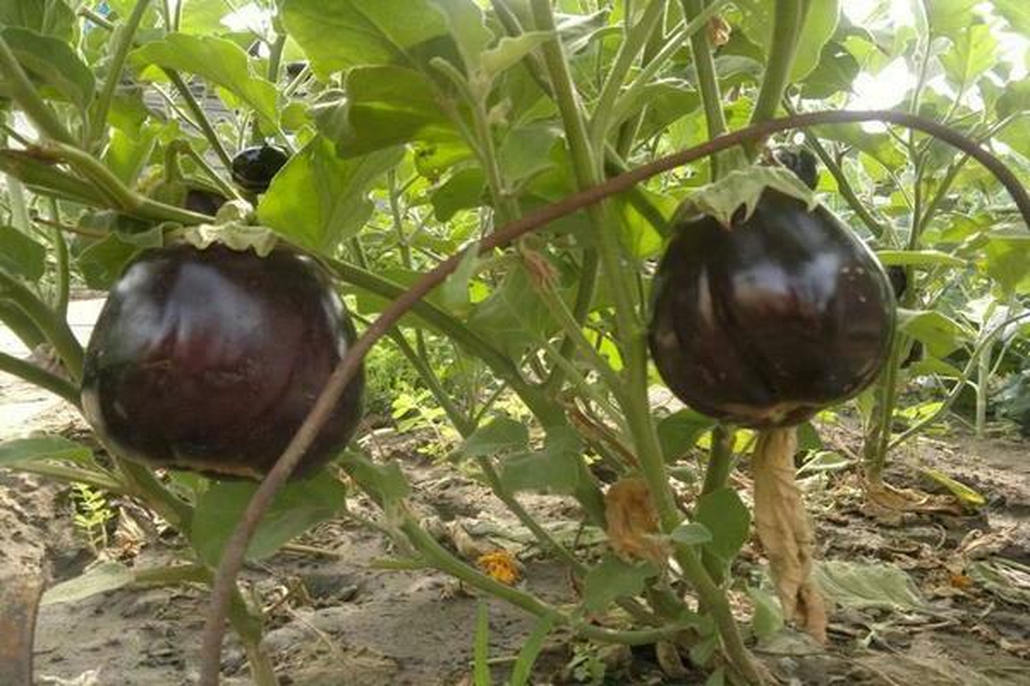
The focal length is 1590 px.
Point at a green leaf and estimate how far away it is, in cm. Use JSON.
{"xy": [273, 522], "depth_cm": 78.8}
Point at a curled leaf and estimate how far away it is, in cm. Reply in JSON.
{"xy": [787, 530], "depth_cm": 73.2}
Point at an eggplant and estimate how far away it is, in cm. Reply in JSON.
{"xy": [217, 361], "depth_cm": 66.7}
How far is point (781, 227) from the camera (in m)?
0.678
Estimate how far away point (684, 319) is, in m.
0.679
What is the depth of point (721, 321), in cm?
66.9
